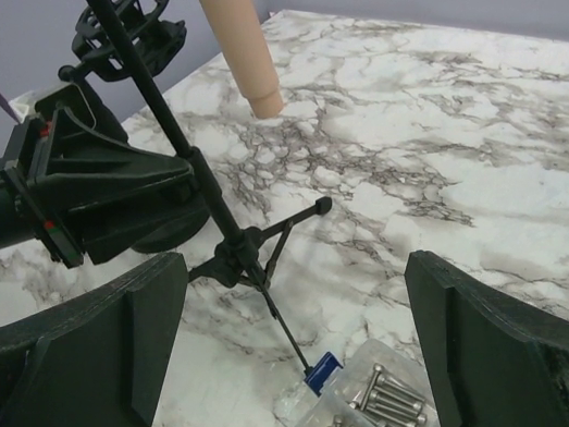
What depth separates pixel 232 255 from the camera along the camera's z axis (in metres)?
0.340

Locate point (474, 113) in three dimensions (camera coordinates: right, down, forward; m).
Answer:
(0.219, -0.114, 0.474)

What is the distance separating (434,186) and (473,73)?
207 millimetres

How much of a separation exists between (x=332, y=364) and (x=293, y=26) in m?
0.646

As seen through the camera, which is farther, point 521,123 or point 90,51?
point 521,123

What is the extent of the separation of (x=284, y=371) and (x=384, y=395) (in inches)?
3.19

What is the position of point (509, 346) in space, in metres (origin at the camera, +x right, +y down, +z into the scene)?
(0.039, 0.023, 0.071)

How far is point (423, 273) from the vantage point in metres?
0.127

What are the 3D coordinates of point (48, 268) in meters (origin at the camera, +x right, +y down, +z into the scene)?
(-0.267, 0.062, 0.501)

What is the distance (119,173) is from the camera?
268 mm

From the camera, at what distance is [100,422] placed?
9.5cm

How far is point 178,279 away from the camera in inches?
5.80

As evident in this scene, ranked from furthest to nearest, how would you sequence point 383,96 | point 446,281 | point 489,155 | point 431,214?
point 383,96
point 489,155
point 431,214
point 446,281

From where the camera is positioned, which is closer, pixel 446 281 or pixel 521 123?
pixel 446 281

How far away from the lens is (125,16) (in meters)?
0.343

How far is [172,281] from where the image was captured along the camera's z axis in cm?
14.1

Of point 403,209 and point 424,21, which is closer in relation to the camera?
point 403,209

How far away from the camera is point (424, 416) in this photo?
0.280 m

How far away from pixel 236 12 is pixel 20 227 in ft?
0.632

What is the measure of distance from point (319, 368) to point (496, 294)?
0.694 ft

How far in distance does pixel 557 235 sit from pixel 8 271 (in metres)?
0.581

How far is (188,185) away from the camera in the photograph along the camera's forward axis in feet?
0.935

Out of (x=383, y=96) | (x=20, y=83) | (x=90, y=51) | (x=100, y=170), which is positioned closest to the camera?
(x=100, y=170)
